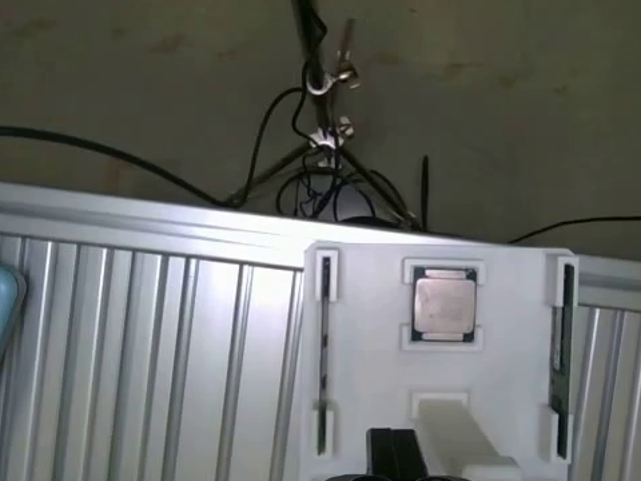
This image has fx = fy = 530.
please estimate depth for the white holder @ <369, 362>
0.375 metres
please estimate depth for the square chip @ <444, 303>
0.360 metres
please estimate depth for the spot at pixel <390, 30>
1.251 metres
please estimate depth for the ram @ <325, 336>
0.367 metres
